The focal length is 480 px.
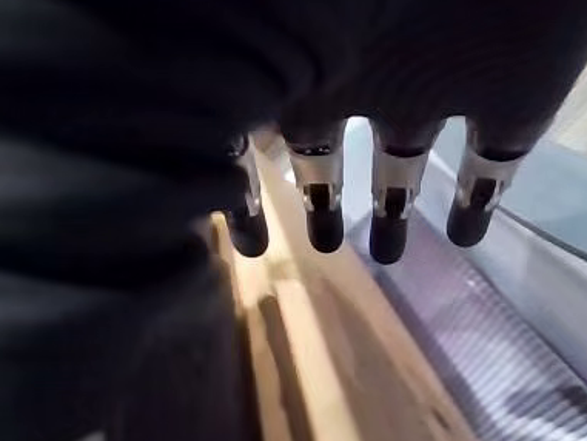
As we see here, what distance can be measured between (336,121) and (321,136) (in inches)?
0.52

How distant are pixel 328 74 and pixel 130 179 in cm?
3.8

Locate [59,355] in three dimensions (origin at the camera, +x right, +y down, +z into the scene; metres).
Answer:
(-0.042, 0.024, 0.087)

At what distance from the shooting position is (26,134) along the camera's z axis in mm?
80

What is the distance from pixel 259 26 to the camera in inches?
2.72

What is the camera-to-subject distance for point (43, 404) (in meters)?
0.090

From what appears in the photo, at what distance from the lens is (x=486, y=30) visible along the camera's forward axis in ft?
0.279

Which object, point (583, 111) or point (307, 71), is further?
point (583, 111)

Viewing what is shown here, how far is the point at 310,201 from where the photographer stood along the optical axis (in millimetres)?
171

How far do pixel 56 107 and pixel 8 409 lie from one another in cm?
5.6

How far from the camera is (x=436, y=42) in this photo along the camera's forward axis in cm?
8.8

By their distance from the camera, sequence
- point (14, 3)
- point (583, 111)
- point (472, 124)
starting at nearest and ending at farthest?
point (14, 3), point (472, 124), point (583, 111)

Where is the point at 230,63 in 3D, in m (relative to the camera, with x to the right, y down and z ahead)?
(-0.008, -0.020, 0.070)

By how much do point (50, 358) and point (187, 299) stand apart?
28 mm

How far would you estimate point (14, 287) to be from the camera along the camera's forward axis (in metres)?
0.083

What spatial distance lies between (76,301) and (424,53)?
0.249ft

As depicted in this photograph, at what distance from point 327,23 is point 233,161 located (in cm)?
2.5

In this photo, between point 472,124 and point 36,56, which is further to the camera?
point 472,124

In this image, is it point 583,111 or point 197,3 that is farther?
point 583,111

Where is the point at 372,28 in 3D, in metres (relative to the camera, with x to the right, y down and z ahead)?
(0.013, -0.031, 0.085)

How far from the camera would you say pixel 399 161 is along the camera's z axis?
5.79 inches

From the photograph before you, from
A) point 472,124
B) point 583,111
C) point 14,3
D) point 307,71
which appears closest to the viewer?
point 14,3

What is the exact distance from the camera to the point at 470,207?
148 mm
